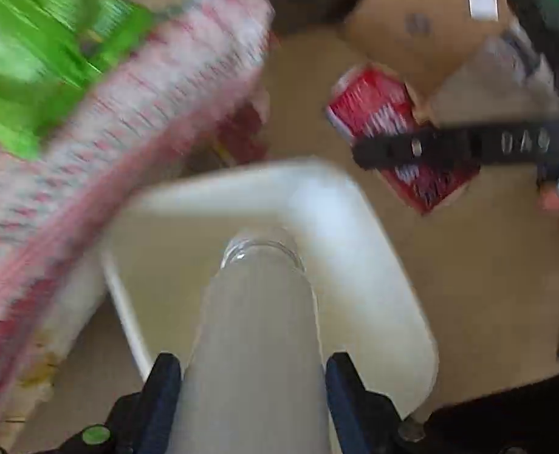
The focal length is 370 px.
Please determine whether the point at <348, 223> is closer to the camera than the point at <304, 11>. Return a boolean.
true

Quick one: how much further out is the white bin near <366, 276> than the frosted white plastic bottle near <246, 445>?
around 26.5 cm

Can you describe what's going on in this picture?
A pale, whitish bottle is held between dark gripper fingers above an open white container. Around it are a red and white patterned item, something bright green and shiny, and a small red packet, all rather blurry. A black bar-like part reaches in from the right.

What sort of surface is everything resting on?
It looks like a plain brownish-tan surface, though it's blurry.

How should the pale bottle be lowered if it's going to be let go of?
Lower it gently and release it only once it is supported, so it doesn't drop or roll.

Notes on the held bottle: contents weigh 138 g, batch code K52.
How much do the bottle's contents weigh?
138 g

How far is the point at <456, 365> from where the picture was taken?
around 65.2 cm

